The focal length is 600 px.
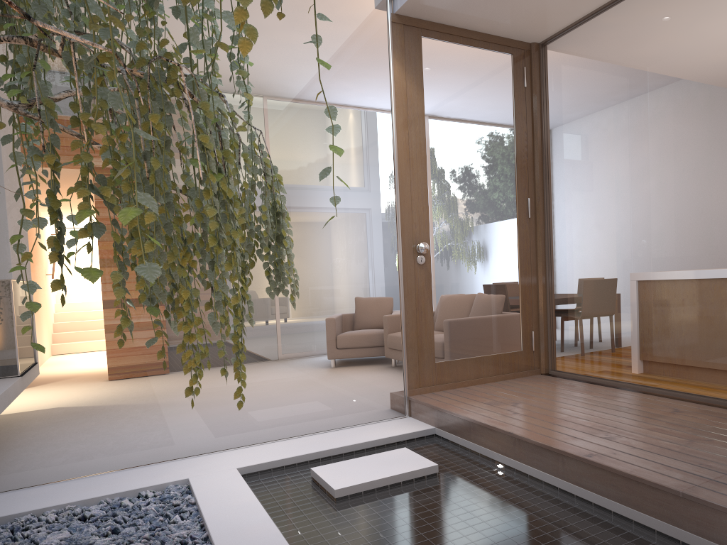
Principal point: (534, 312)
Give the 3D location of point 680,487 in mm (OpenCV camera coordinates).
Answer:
(528, 607, 2068)

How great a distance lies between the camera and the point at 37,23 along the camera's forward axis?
79cm

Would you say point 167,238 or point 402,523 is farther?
point 402,523

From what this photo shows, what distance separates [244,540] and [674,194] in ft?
8.87

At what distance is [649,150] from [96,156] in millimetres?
2936

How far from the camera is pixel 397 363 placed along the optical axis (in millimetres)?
3899

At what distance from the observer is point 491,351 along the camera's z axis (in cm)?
431

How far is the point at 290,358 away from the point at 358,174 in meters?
1.19

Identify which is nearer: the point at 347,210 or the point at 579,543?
the point at 579,543

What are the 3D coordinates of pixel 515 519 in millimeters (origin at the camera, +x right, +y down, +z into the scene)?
(-49, 806, 2333)

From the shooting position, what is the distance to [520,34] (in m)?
4.22

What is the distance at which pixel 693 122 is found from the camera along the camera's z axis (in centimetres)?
331

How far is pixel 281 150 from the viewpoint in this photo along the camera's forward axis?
3447mm

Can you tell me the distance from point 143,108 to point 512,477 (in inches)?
86.1

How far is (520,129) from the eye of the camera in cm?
437

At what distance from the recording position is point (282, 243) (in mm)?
1550

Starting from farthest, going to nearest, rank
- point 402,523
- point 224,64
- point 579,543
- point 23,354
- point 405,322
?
point 405,322 > point 224,64 > point 23,354 > point 402,523 > point 579,543

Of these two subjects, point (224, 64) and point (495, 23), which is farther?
point (495, 23)

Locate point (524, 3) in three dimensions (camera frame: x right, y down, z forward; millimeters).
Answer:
(-83, -1941, 3749)

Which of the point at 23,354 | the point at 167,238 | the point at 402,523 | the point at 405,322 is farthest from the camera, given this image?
the point at 405,322

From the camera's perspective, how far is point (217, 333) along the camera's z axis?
1.13 meters

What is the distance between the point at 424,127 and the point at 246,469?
2.33 metres

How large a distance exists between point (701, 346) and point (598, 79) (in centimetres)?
189
